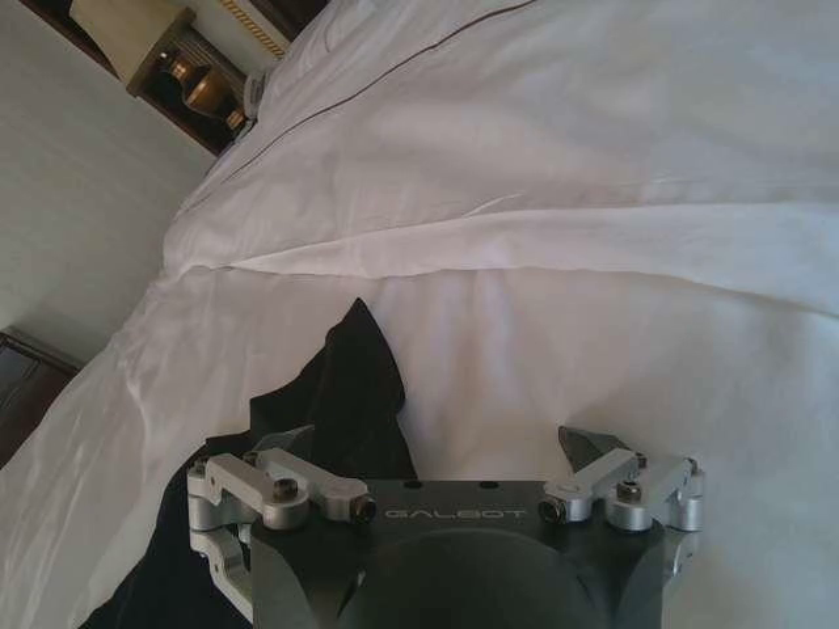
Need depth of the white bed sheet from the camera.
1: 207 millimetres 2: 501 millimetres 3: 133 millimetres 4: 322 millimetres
1
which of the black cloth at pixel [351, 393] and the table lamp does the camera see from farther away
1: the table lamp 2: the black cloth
1
